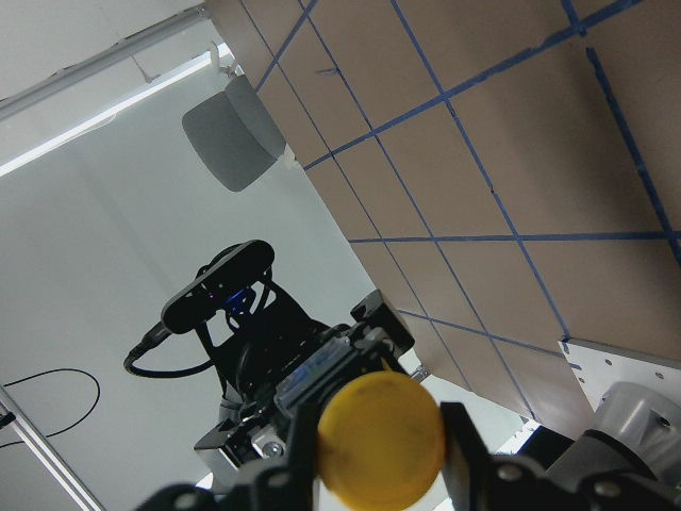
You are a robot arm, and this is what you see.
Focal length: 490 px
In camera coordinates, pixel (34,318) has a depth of 86 in.
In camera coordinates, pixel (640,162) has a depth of 20 in.
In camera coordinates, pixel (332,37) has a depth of 34 in.
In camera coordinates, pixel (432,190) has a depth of 34 in.
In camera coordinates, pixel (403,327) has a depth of 10 in.
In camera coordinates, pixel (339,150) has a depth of 44 in.
